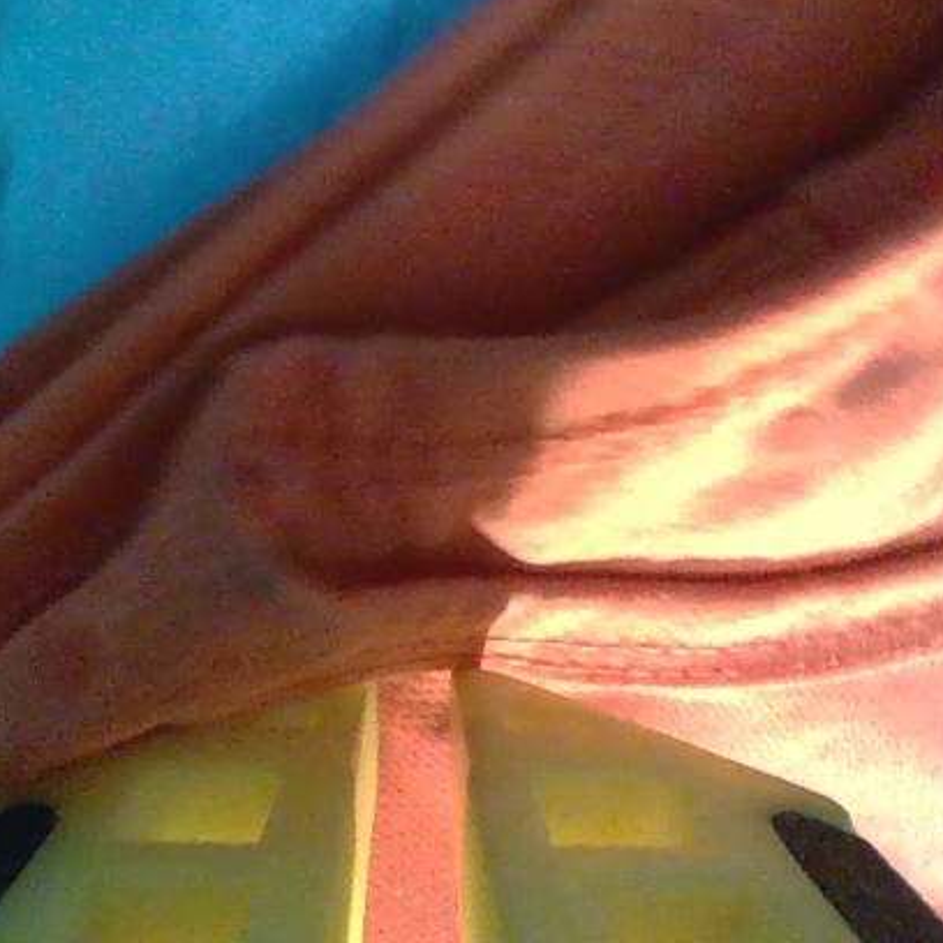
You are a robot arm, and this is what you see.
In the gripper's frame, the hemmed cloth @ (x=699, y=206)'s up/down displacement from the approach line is 0.051m up.
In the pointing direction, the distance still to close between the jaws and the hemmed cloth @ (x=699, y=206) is 0.009m.
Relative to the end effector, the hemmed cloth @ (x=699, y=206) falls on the right.
